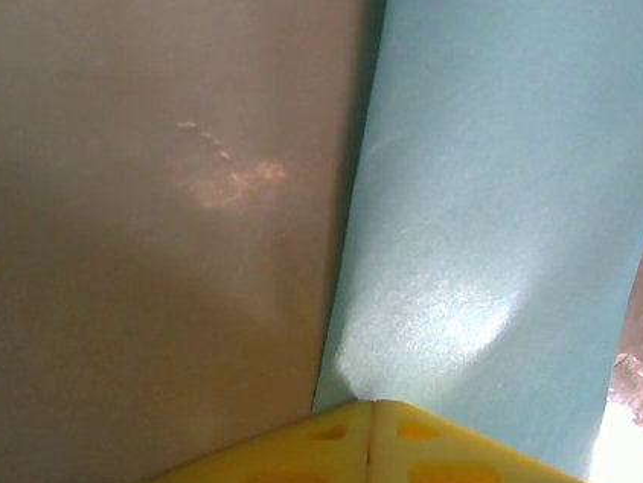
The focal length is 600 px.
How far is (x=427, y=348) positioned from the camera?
0.093 meters

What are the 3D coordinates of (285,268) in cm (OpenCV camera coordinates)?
(-0.4, 0.3, 6.6)

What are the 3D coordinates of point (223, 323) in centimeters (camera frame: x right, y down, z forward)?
(-1.0, 0.9, 6.4)

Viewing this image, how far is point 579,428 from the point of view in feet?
0.557

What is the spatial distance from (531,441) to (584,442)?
4.6 cm

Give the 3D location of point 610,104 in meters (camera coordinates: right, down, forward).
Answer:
(0.048, -0.023, 0.096)

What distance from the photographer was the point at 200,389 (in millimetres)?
66

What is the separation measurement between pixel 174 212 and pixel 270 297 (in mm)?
17

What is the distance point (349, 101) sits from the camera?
61mm

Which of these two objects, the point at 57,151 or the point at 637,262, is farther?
the point at 637,262

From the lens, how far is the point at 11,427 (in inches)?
2.12

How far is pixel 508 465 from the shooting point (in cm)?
7.1

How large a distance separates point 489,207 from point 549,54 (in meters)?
0.023

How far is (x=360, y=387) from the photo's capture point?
8.6cm

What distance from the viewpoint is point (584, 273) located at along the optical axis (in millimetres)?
122

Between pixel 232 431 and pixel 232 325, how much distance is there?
0.053ft

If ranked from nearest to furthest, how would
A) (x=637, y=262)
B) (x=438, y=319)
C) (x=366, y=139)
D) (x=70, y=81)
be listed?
1. (x=70, y=81)
2. (x=366, y=139)
3. (x=438, y=319)
4. (x=637, y=262)

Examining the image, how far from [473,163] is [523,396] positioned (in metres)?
0.072

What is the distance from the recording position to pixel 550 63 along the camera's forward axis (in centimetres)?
8.0

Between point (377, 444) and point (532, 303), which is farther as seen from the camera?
point (532, 303)

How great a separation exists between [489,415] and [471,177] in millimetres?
63

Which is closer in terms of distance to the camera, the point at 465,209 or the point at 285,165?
the point at 285,165

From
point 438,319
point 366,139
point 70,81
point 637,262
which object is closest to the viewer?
point 70,81
